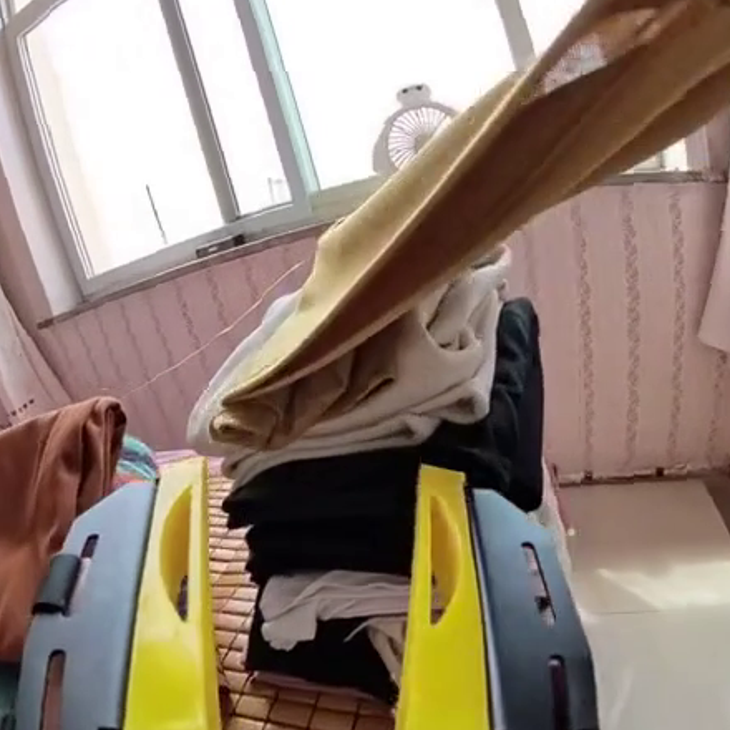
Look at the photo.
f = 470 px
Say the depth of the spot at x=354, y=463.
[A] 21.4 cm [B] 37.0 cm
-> B
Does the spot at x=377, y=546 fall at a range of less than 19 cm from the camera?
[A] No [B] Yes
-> A
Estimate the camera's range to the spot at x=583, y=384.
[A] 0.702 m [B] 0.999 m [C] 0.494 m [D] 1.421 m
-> D
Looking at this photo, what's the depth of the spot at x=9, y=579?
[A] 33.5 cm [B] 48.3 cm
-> A
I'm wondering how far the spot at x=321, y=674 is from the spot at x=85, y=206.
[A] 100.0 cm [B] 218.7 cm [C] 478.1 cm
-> B
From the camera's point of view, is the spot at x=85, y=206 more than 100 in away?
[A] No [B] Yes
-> A
